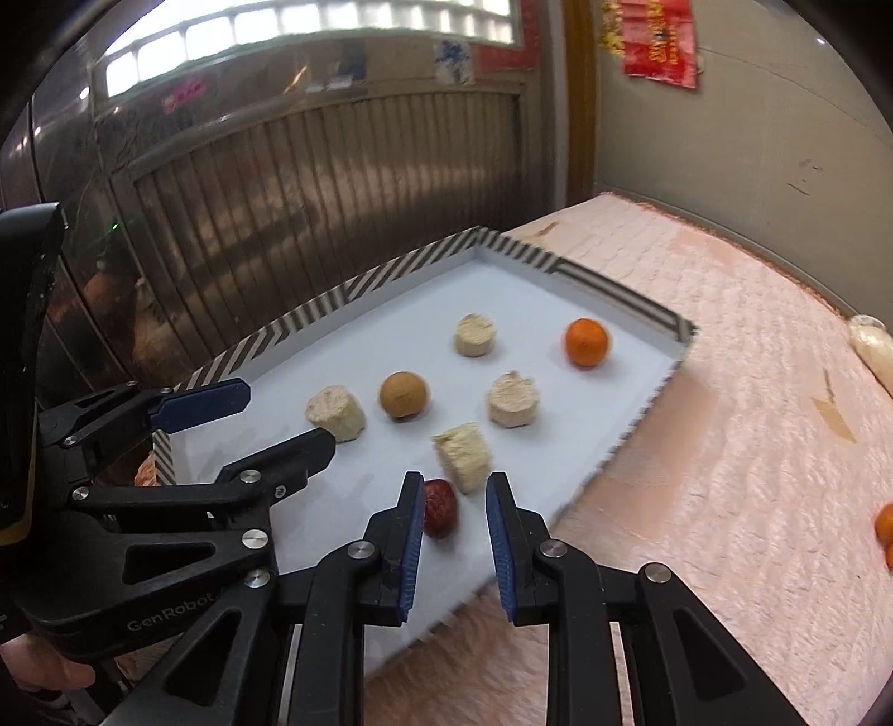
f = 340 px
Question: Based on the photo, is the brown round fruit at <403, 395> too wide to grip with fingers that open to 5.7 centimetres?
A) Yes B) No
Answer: B

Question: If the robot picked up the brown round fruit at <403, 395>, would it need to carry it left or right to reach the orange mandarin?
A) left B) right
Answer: B

